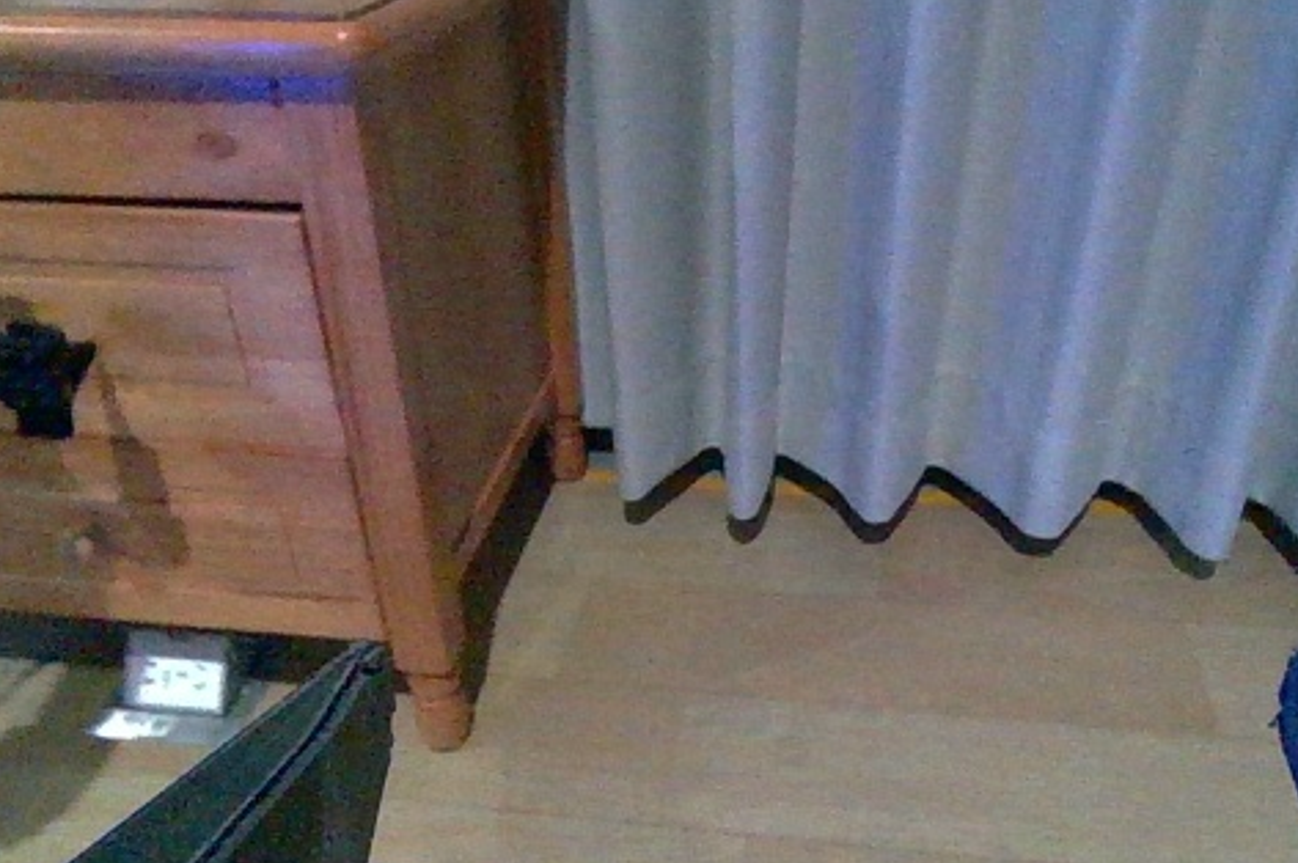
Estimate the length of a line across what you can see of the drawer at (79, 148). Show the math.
Real size ≈ 5.2 cm
Edges: (78, 194), (81, 98)
Size in pixels = √((81 - 78)² + (194 - 98)²) = 96 px
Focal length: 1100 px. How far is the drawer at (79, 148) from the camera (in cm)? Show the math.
Distance from the camera = focal length · real size / size in pixels = 1100 · 5.2 / 96 = 59.6 cm
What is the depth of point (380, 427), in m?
0.631
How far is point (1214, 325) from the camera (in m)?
0.868
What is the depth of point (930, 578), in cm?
95.6
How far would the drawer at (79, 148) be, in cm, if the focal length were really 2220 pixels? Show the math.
Distance from the camera = focal length · real size / size in pixels = 2220 · 5.2 / 96 = 120.2 cm
